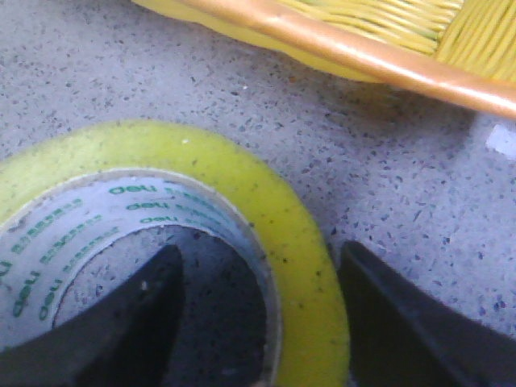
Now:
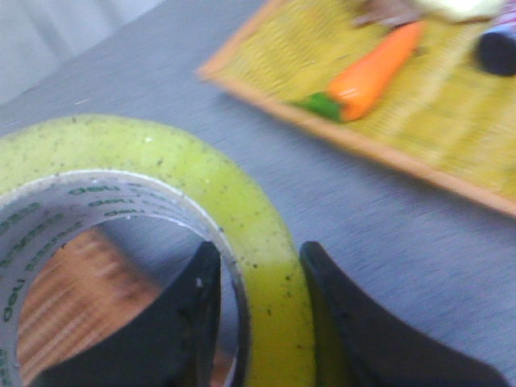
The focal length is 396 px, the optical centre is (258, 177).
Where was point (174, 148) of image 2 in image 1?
moved
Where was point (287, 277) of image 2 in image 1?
moved
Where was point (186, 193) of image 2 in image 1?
moved
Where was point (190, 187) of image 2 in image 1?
moved
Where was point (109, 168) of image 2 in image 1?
moved
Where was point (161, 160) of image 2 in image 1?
moved
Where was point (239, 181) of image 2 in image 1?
moved
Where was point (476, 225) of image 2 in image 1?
[345, 135]
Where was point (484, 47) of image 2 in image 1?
out of view
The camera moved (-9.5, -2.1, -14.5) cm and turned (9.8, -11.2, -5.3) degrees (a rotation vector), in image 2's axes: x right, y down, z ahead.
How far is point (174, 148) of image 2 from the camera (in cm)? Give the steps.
In image 1: it moved, so can't triangulate
Depth ≈ 10.5 cm
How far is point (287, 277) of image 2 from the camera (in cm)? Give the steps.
In image 1: it moved, so can't triangulate
Depth ≈ 9.5 cm
